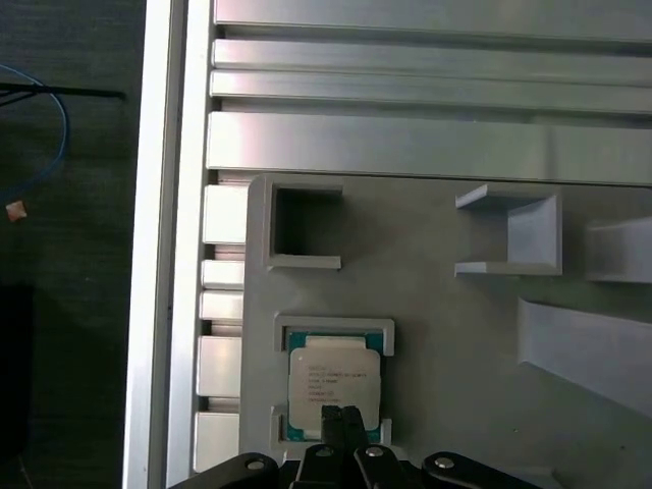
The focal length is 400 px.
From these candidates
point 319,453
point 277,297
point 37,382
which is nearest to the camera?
point 319,453

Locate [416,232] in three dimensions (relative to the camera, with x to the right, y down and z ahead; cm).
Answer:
(4.6, -0.9, 20.7)

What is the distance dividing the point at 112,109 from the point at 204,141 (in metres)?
1.04

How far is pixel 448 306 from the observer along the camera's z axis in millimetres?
206

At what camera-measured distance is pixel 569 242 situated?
0.21 meters

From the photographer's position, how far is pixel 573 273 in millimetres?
208

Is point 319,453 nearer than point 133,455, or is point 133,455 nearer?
point 319,453

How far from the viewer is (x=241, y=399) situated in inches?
8.02

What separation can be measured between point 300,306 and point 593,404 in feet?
0.53

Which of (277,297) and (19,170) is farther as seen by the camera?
(19,170)

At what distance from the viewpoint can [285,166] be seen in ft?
0.70

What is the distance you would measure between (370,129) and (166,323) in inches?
5.90

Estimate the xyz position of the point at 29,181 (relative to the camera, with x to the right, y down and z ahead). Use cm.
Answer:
(-79.0, -18.0, 105.8)

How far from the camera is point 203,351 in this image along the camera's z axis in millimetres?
211

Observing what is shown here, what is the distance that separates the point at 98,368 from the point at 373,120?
43.23 inches

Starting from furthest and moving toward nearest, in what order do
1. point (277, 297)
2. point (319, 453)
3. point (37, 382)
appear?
1. point (37, 382)
2. point (277, 297)
3. point (319, 453)

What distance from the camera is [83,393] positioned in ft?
3.40

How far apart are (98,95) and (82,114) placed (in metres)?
0.07

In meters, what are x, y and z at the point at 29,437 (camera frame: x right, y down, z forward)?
(-0.770, 0.487, 1.031)

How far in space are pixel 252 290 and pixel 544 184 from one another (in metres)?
0.16

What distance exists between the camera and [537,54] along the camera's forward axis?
0.22 metres

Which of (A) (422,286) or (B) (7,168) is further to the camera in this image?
(B) (7,168)

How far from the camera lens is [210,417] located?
210 mm
